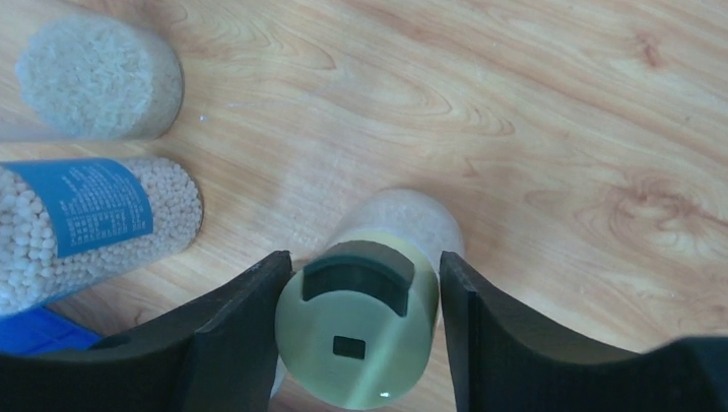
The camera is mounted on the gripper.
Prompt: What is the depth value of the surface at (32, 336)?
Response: ~261 millimeters.

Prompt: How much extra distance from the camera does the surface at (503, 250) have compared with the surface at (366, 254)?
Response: ~94 millimeters.

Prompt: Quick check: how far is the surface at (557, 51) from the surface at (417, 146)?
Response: ~78 millimeters.

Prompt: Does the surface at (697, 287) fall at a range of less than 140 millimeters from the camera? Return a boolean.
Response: False

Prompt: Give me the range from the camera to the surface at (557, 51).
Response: ~196 millimeters.

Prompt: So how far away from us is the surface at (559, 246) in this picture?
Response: ~208 millimeters.

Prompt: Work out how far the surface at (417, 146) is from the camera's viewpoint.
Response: ~218 millimeters.

